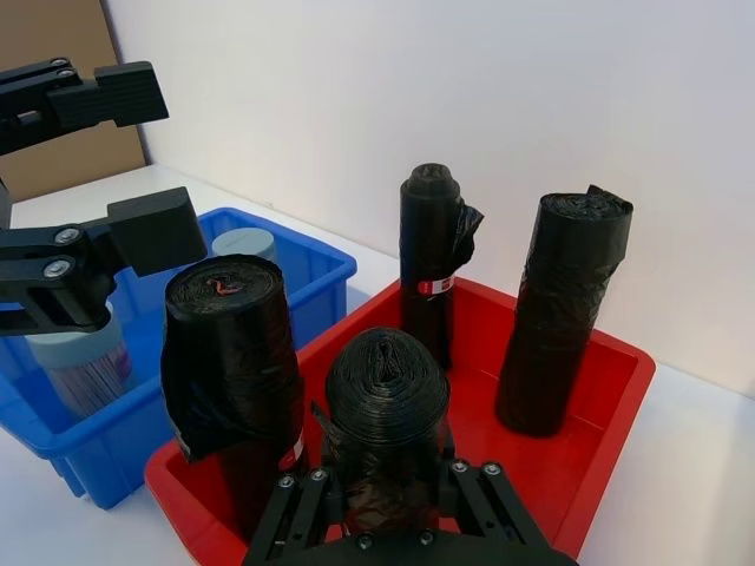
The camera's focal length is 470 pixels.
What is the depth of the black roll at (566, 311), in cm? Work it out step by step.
True span ≈ 4.3 cm
Endpoints: (518, 300), (594, 318)
Apparent span = sqrt((594 - 518)^2 + (318 - 300)^2) = 78 px
Depth = focal length * true span / apparent span = 470 * 4.3 / 78 = 25.9 cm
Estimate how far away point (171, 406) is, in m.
0.16
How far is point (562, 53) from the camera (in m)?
0.33
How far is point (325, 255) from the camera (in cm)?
39.2
